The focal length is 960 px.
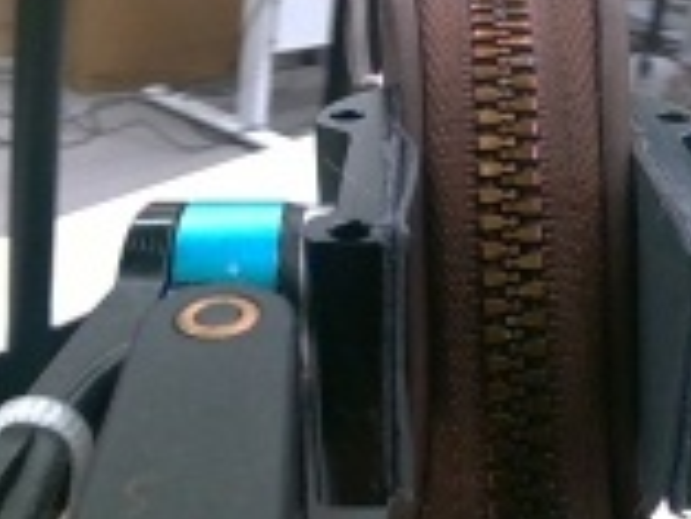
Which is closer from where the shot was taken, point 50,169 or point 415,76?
point 415,76

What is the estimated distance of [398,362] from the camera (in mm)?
85

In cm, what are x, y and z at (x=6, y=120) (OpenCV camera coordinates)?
(-79.1, -32.9, 228.3)

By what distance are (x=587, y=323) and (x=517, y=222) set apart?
0.01 m

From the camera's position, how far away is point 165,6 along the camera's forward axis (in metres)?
2.60

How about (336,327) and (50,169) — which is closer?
(336,327)

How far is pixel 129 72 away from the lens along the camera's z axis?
2.61 m

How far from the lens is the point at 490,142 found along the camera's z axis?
0.312 ft

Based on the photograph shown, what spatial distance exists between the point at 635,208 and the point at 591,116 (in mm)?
10

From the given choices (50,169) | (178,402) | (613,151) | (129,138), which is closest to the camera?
(178,402)

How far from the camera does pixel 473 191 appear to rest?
0.312ft

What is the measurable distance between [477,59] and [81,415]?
0.169 feet

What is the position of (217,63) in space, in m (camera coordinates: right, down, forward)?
(-0.367, -0.571, 2.772)

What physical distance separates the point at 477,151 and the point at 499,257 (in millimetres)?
11

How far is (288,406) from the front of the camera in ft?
0.22

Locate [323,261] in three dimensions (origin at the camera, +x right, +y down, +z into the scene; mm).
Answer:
(-2, 0, 81)

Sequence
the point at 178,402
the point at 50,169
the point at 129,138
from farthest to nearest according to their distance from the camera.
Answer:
1. the point at 129,138
2. the point at 50,169
3. the point at 178,402

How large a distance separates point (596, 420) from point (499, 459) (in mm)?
11

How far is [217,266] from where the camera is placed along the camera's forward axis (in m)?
0.10

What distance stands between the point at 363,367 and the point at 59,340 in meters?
0.21

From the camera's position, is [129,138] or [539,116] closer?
[539,116]

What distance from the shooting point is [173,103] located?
97.14 inches

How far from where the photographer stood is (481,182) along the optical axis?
0.10 meters
